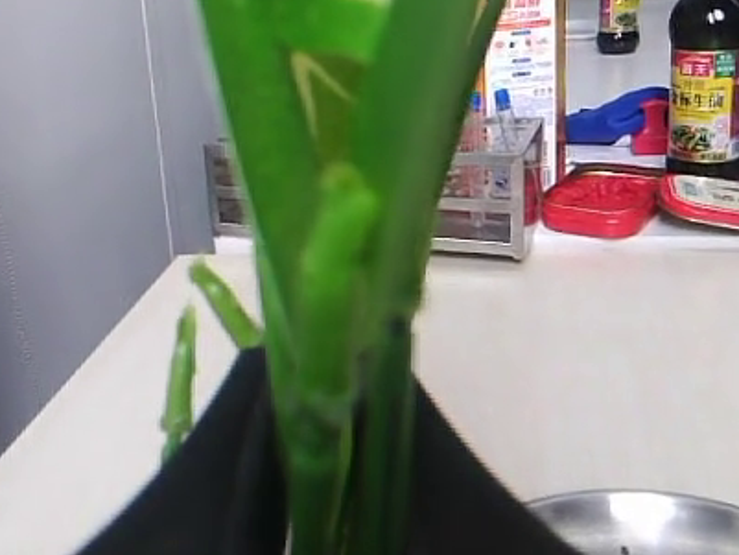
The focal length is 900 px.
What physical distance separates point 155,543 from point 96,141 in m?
1.346

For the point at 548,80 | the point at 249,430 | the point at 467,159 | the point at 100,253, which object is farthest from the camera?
the point at 100,253

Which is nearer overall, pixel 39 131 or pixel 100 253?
pixel 39 131

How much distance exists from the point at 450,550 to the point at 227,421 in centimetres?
3.0

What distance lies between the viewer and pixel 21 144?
113.5 cm

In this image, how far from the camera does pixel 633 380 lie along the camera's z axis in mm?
564

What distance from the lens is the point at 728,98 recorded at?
0.792 m

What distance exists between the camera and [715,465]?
1.592 feet

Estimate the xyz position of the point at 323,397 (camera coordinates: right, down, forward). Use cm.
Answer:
(-0.4, 1.1, 8.5)

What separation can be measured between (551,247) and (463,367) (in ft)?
0.696

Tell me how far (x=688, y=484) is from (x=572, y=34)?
145.0 cm

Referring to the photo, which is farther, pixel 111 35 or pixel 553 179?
pixel 111 35

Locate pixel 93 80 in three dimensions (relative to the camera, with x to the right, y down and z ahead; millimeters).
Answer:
(-417, -296, 1326)

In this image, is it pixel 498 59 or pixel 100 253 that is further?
pixel 100 253

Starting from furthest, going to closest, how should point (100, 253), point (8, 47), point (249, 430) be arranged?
point (100, 253)
point (8, 47)
point (249, 430)

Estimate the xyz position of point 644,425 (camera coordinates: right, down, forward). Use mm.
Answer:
(148, 78, 521)

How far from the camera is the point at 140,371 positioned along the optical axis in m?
0.604

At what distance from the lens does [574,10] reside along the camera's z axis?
210.4cm

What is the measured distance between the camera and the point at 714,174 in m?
0.814

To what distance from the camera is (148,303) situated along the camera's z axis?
703 millimetres

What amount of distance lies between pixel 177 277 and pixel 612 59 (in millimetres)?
1031

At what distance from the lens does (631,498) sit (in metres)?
0.435

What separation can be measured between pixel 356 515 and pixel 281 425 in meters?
0.011
